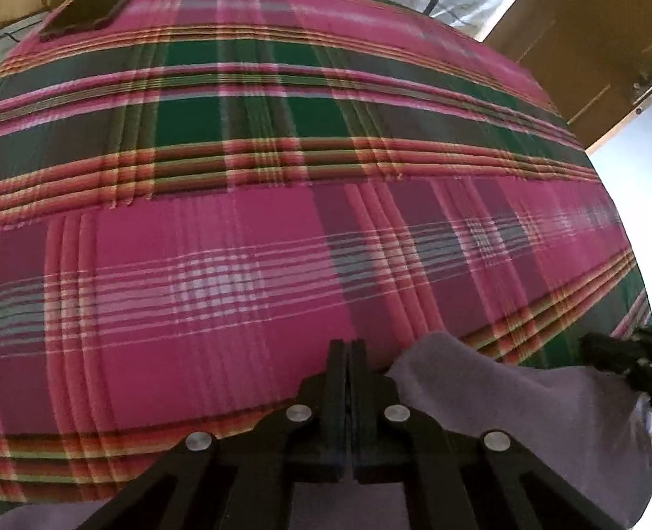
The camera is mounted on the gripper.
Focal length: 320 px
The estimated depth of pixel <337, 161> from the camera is 174 mm.
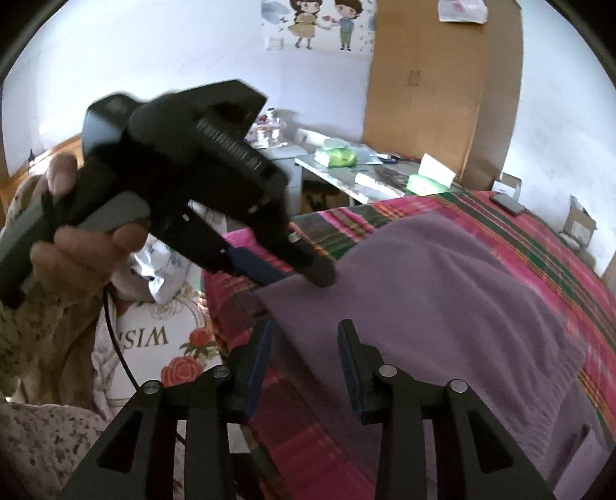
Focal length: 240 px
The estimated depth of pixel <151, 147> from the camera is 85 mm.
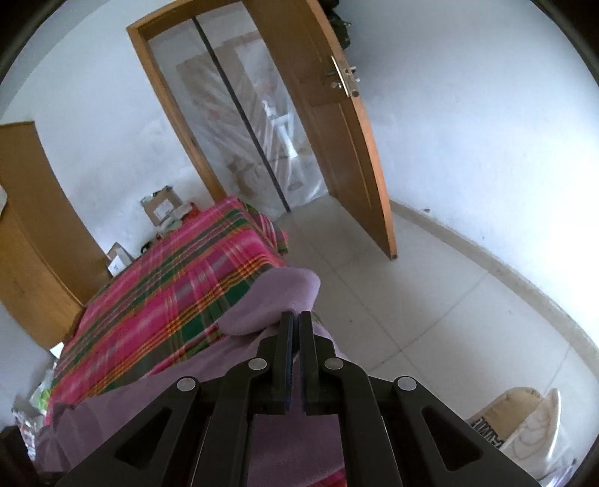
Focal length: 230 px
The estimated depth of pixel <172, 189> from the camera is 1278 mm.
